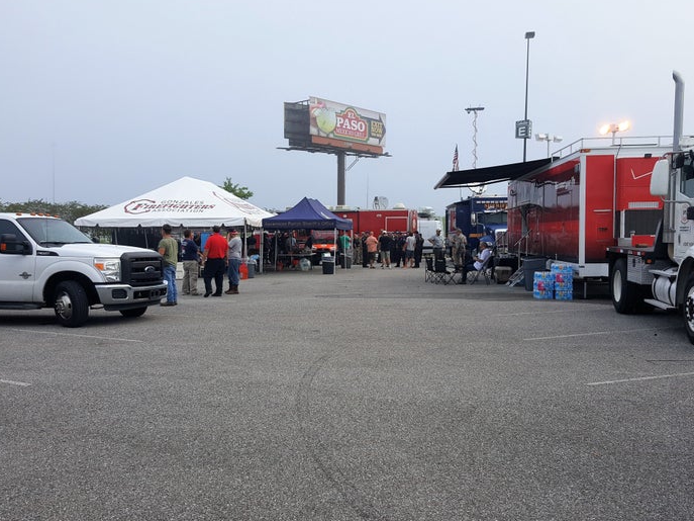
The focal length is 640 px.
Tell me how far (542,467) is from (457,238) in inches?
723

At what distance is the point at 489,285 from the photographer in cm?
1993

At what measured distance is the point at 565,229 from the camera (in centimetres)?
1492

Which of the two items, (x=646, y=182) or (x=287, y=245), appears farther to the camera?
(x=287, y=245)

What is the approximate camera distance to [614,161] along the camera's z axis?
13.6 metres

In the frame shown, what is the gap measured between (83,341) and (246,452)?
5.66 m

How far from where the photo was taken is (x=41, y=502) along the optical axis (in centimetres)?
371

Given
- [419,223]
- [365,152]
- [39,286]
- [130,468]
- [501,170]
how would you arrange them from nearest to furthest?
[130,468] < [39,286] < [501,170] < [419,223] < [365,152]

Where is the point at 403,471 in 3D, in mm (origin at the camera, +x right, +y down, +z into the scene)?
(361, 1348, 4103)

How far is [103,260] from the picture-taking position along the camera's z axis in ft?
35.0

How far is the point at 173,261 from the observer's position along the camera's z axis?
556 inches

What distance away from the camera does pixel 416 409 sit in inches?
218

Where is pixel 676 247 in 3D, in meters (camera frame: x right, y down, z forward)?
(5.03, -0.20, 9.76)

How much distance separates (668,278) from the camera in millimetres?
9763

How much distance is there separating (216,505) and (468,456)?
5.65 feet

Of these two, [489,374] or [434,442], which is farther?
[489,374]

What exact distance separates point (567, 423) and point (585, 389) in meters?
1.20

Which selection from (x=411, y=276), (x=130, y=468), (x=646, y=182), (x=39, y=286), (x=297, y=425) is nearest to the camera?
(x=130, y=468)

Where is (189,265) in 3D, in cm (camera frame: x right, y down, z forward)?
(-414, 13, 1693)

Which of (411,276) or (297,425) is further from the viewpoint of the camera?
(411,276)

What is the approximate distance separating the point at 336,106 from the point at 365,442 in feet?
217

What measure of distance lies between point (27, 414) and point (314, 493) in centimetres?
307

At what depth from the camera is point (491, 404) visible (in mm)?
5680
